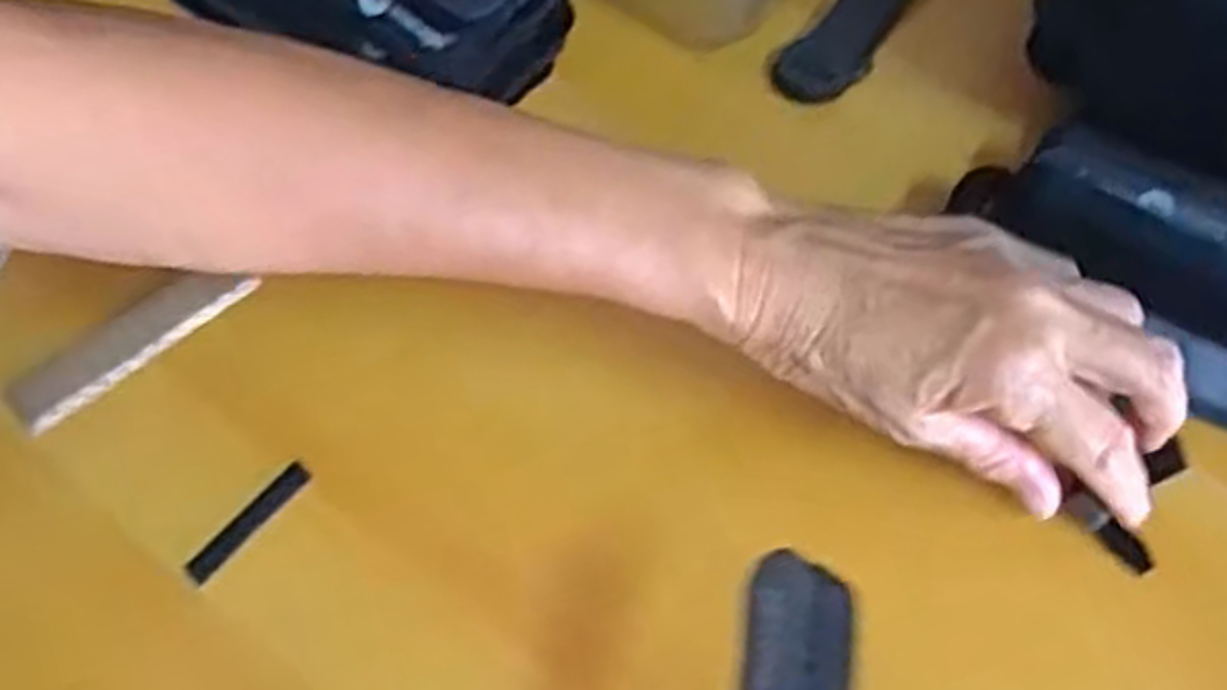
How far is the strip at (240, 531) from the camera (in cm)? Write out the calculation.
Opposite edges: (188, 580), (306, 467)
Real span ≈ 5.1 cm
Apparent span = sqrt((306 - 188)^2 + (580 - 467)^2) = 163 px
Focal length ≈ 1320 px
Distance = focal length * real span / apparent span = 1320 * 5.1 / 163 = 41.3 cm
